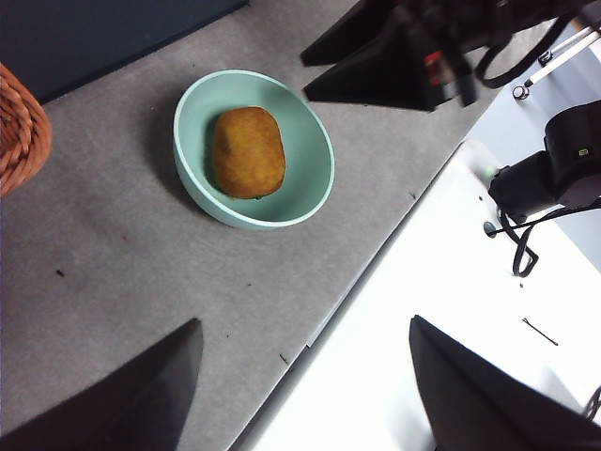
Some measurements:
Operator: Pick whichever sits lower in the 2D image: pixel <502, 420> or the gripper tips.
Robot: pixel <502, 420>
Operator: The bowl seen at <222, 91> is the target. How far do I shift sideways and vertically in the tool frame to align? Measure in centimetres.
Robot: left 6.5 cm, up 5.4 cm
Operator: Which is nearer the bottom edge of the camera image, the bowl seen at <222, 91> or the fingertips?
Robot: the fingertips
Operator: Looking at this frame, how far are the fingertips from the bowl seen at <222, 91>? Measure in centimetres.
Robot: 24.2 cm
